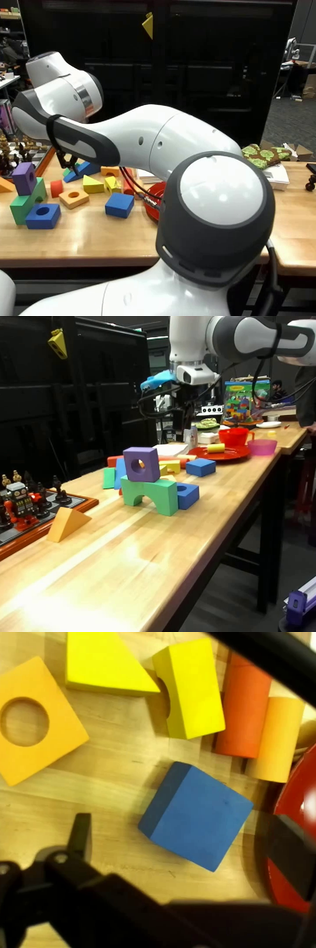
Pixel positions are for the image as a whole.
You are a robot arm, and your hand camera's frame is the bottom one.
Could you estimate how far the solid blue block at pixel (200, 818) is from the camera?
Approximately 29.4 cm
So how far away from us is the surface at (242, 911) in this picture?
Approximately 9.4 cm
Camera-wise, the surface at (28, 850) or the surface at (63, 864), which is closer?
The surface at (63, 864)
For this image, determine the depth of the surface at (155, 849).
Approximately 32.9 cm
how far away is the surface at (214, 932) from the camera in this shot
Approximately 8.4 cm
